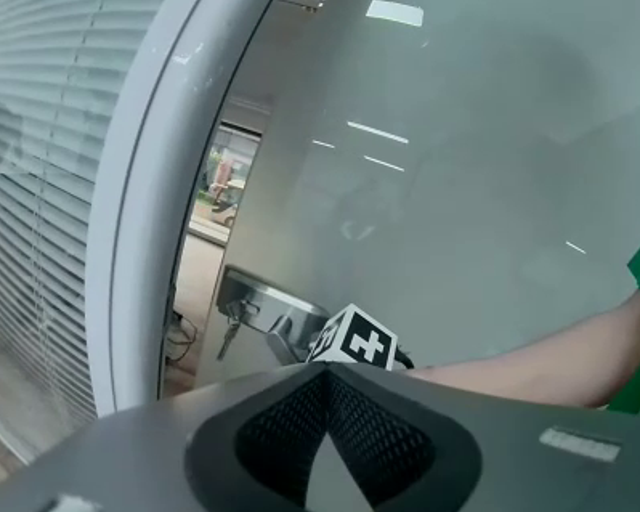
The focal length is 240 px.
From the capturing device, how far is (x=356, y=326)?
0.781ft

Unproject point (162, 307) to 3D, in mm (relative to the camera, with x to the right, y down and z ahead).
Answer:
(-156, 52, 216)

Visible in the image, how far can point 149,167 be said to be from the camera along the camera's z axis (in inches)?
6.22

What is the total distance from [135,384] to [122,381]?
0.01m

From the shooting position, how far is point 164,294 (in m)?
0.21

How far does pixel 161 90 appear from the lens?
0.454 feet

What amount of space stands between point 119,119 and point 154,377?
0.26m

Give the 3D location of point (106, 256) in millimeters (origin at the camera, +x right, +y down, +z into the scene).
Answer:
(-178, 2, 166)

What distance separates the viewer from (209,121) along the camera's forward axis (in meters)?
0.18

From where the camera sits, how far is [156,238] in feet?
0.61

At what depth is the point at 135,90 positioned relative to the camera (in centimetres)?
13.3

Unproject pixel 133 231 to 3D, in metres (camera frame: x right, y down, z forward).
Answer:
(-0.151, -0.018, 0.169)

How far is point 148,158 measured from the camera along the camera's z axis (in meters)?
0.15

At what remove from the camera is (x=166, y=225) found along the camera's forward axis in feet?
0.62
